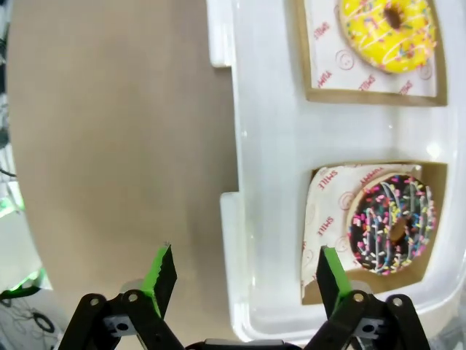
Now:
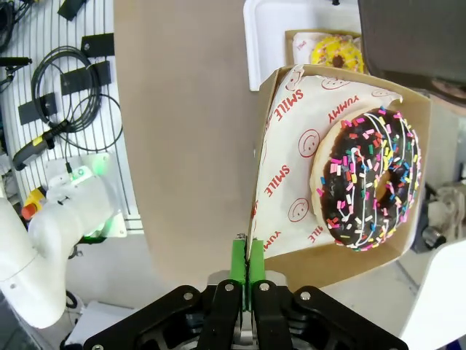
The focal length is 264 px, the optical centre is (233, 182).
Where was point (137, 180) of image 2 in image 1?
[37, 234]
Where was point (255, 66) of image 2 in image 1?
[221, 15]
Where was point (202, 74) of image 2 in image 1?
[123, 44]
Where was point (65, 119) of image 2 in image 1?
out of view
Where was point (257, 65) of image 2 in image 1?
[226, 12]
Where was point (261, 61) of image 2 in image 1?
[238, 10]
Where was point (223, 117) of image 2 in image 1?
[159, 126]
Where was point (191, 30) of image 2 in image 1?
out of view
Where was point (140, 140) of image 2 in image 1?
[32, 170]
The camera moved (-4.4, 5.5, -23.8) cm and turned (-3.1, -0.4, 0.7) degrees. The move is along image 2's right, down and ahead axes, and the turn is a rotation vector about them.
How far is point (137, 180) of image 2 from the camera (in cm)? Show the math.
Same point in image 1: (37, 234)
Lens distortion: too large to triangulate
Estimated depth ≈ 49.4 cm
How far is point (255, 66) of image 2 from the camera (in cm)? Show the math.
Same point in image 1: (221, 15)
Lens distortion: too large to triangulate
Estimated depth ≈ 39.9 cm
